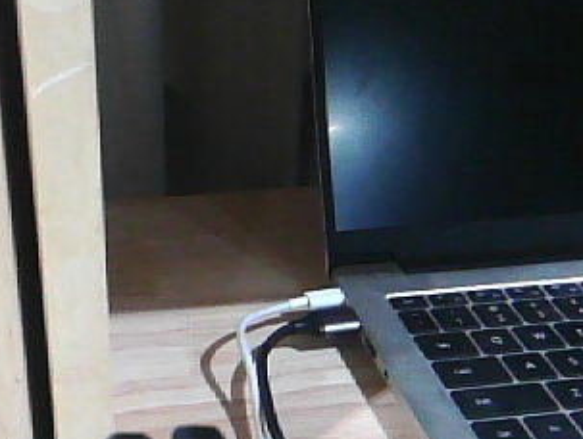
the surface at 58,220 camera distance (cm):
23.5
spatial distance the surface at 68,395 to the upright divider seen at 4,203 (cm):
6.2
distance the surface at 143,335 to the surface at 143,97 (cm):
23.4
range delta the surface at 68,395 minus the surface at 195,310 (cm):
-19.3
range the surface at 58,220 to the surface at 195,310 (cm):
22.0
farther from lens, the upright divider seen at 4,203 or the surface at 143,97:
surface at 143,97
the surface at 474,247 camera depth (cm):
48.0
